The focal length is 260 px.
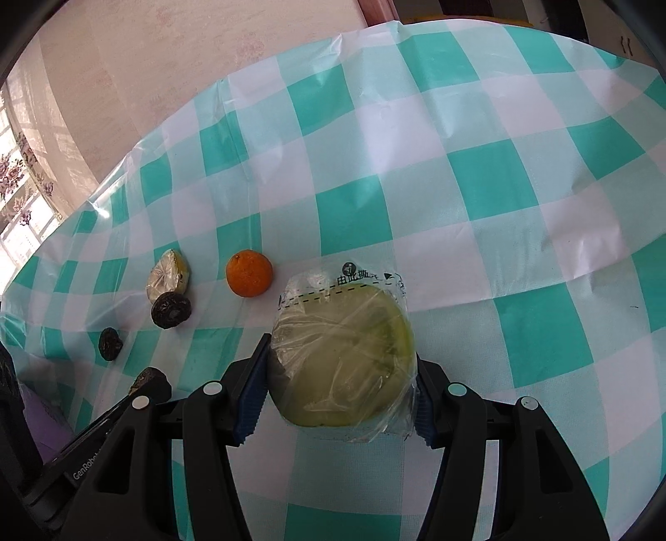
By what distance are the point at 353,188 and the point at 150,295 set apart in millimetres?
239

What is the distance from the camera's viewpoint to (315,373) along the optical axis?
0.292 feet

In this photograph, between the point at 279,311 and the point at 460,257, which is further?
the point at 460,257

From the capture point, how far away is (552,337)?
102 millimetres

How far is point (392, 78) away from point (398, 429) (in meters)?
0.236

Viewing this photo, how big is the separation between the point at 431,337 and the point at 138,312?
12.73 inches

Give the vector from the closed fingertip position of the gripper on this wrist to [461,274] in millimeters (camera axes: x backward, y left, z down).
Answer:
(-18, -79, -38)

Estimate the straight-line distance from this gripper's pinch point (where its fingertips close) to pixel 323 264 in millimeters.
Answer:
83

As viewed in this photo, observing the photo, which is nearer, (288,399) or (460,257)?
(288,399)

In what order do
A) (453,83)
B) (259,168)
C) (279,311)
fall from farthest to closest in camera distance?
(259,168), (453,83), (279,311)

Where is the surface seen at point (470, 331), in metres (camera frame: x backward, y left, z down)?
(-0.126, -0.076, 0.030)

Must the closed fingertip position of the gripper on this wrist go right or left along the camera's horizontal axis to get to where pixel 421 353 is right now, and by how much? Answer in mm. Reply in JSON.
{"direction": "right", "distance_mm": 45}

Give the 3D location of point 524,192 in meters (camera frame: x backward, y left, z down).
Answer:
(-0.139, -0.136, -0.060)

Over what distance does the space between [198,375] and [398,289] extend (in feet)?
0.531

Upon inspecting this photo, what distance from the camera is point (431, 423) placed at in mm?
67

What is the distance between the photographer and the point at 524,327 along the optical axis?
4.46 inches

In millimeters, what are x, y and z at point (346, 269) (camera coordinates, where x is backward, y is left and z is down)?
(-103, -5, -3)

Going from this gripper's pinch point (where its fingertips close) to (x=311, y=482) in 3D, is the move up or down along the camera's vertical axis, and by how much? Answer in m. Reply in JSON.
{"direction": "down", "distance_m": 0.067}

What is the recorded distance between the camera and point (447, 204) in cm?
16.5

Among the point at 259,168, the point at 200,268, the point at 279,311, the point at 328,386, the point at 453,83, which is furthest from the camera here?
the point at 200,268

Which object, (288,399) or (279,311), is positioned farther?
(279,311)

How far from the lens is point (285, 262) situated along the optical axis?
21.2 centimetres

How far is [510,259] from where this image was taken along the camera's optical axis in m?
0.138

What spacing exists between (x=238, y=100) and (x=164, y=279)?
0.200m

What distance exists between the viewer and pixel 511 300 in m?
0.126

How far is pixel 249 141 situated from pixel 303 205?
0.090 meters

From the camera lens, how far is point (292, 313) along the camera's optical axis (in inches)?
4.21
